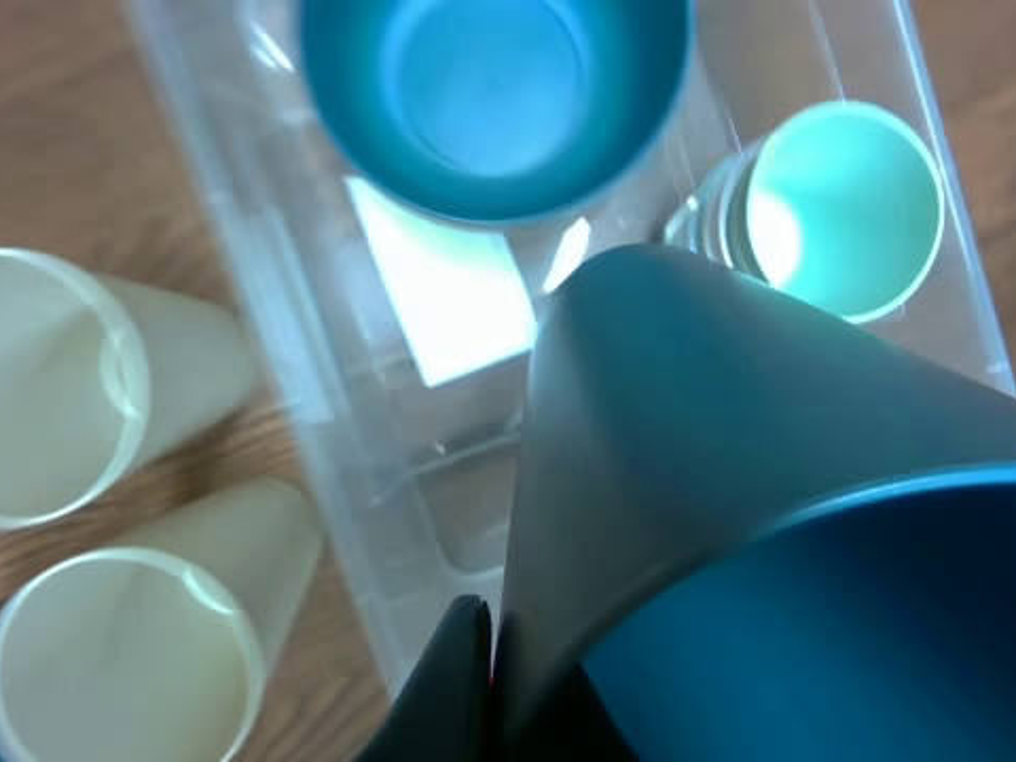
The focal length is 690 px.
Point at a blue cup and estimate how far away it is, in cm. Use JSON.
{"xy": [496, 102], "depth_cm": 35.8}
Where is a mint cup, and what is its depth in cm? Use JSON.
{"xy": [845, 200], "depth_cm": 29.3}
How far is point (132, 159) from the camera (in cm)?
37.9
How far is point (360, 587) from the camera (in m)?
0.269
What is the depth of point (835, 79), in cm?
39.4
